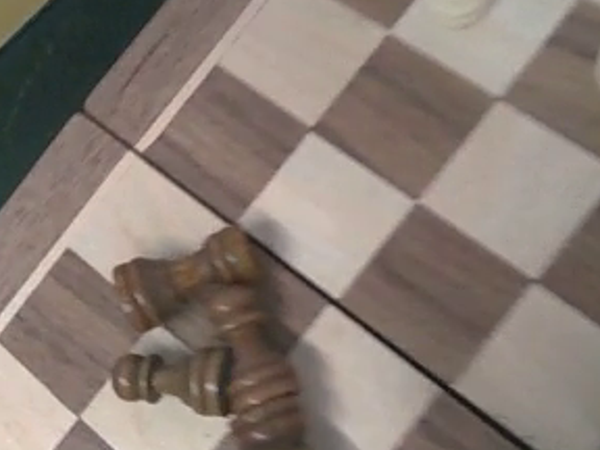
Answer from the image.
Tell me which of point (9,182) and point (113,209) sits nearer to the lens. Tell me briefly.
=> Going with point (113,209).
what is distance between point (98,105) and point (209,290)
Tell me briefly.
=> roughly 0.059 meters
Please tell me the depth of point (98,105) as seen from the camera. Tell me briefly.
=> Somewhere near 0.209 meters.
Looking at this photo, what's the depth of point (209,290)? Tell me briefly.
=> Estimated at 0.188 meters.
How far back from the lens is point (182,146)? Tell me briefly.
=> Approximately 0.201 meters.
Less than 0.089 meters between the lens and point (480,146)? True or false?
=> false
